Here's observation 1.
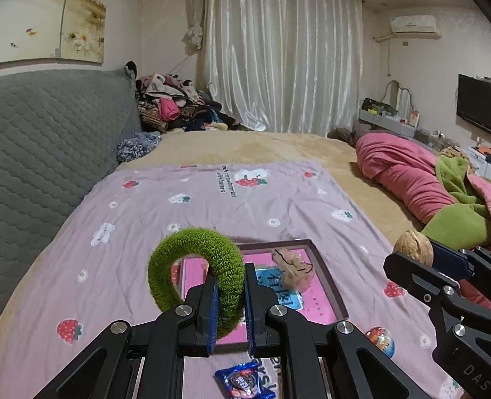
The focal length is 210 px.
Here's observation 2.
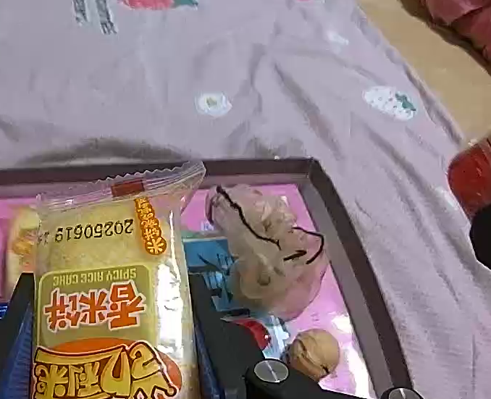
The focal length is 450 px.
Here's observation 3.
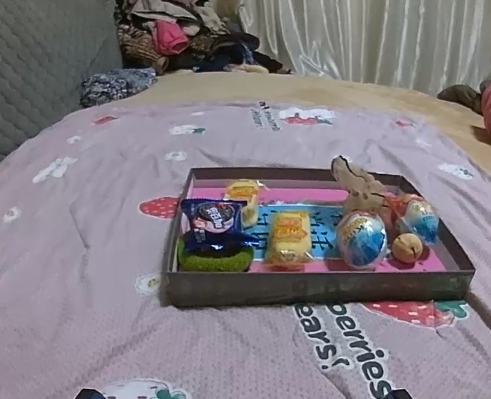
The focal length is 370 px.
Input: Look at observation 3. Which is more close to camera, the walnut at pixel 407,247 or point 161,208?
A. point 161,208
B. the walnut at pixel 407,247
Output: B
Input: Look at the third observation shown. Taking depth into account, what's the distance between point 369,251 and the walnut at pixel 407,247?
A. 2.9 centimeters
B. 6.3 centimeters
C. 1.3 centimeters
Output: B
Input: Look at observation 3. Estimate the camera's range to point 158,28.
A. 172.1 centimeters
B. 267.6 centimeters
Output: A
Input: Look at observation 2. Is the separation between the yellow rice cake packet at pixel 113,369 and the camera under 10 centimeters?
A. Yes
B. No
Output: A
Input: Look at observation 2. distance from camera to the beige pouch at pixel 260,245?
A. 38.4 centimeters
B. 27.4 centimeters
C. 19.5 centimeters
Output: B
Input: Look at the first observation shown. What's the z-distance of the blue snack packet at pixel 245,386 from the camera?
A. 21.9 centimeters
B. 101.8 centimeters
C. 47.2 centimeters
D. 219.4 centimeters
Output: A
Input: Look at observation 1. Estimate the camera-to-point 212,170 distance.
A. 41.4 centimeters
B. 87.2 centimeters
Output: B
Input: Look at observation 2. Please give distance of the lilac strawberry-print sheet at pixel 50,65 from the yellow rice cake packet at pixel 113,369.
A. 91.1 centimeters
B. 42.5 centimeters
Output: B
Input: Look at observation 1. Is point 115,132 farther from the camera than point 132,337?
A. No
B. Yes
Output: B
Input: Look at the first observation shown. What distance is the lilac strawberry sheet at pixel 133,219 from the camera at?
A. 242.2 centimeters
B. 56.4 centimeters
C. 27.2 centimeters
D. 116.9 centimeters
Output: B
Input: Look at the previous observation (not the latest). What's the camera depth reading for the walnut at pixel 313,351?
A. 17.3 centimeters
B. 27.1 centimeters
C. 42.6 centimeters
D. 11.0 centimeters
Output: B
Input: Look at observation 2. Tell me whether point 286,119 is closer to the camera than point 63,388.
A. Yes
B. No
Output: B
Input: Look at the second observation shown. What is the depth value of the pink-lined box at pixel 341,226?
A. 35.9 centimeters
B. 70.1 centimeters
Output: A
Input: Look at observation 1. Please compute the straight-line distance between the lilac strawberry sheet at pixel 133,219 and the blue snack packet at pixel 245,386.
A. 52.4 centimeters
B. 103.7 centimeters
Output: A
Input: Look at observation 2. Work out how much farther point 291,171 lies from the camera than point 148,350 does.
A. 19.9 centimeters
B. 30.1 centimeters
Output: B
